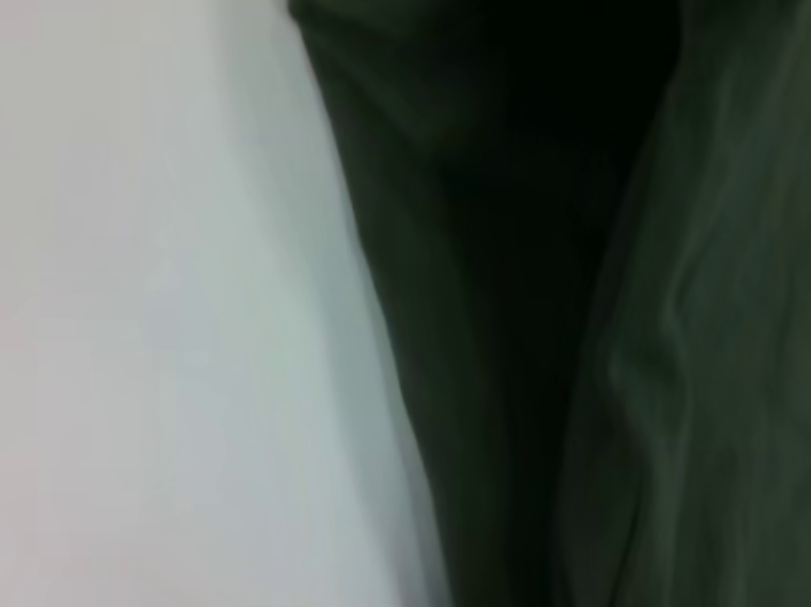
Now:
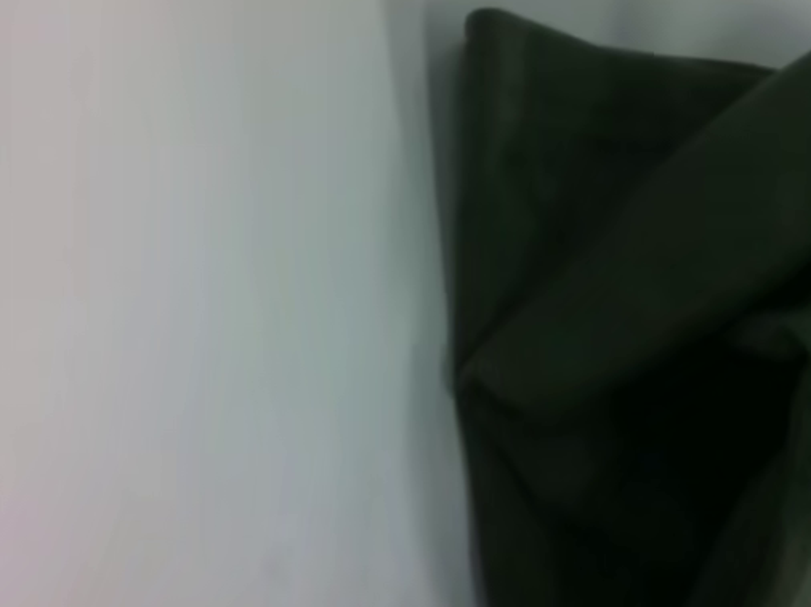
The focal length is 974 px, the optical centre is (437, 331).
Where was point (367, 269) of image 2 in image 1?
out of view
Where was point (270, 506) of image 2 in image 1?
[140, 275]
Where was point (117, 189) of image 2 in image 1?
out of view
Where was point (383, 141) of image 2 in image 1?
out of view
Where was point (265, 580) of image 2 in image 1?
[152, 350]
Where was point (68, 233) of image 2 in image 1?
out of view
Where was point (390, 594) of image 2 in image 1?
[306, 346]
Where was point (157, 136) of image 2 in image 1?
out of view
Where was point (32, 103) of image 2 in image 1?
out of view
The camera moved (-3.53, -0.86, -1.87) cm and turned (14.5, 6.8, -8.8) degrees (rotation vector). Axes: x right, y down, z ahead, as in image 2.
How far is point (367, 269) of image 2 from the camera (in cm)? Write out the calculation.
Match in image 1: out of view, so can't triangulate
Depth by eye ~ 17.1 cm
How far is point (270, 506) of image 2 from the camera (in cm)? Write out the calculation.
Match in image 1: (140, 275)
Lens distortion: small
Corrected for the turn = (140, 275) rotated by (-14.5, -6.8, 8.8) degrees = (-3, 469)
Shift in x = -3 - 270 = -273 px
Pixels from centre = -3 - 437 = -440 px
Depth = (focal length * move right - pixels from centre * move ahead) / shift = (974 * (-3.53) - (-440) * (-1.87)) / (-273) = (-3438.22 - 822.8) / (-273) = -4261.02 / (-273) = 15.6 cm
